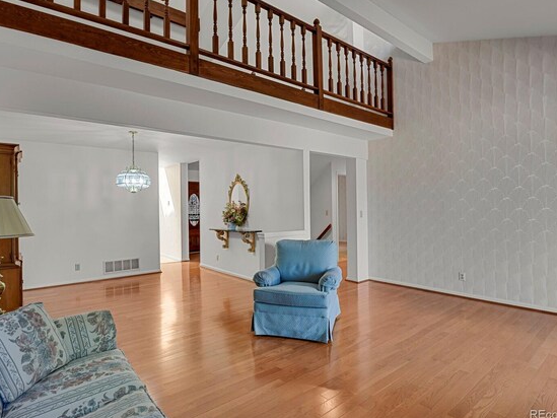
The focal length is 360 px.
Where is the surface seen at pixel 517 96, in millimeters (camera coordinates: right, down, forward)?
(2961, -1389, 4547)

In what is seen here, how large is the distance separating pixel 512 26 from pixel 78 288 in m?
7.00

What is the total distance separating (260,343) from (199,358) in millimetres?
610

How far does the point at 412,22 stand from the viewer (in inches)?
172

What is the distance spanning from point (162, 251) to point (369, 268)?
5.56 metres

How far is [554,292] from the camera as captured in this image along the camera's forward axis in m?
4.38

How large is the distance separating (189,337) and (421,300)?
10.3ft

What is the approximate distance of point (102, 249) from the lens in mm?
6590

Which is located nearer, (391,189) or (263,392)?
(263,392)

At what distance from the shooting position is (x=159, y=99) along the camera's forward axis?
3.49 meters

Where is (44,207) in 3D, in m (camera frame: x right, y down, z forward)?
(-3.91, -0.03, 5.97)

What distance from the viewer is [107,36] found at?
263 centimetres

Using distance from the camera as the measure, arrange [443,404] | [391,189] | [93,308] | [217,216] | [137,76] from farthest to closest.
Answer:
[217,216] → [391,189] → [93,308] → [137,76] → [443,404]

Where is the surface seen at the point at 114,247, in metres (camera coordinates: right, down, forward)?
(-3.07, 0.71, 6.72)

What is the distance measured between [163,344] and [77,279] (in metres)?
3.74

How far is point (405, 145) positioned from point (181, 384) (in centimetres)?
464

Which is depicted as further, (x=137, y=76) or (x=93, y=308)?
(x=93, y=308)

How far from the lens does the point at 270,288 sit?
3689 mm

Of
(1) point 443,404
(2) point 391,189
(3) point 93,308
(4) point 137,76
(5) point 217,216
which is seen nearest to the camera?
(1) point 443,404

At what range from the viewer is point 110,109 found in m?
3.19

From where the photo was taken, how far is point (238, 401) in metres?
2.45

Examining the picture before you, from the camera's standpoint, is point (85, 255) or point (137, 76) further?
point (85, 255)

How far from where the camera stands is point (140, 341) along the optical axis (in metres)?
3.54
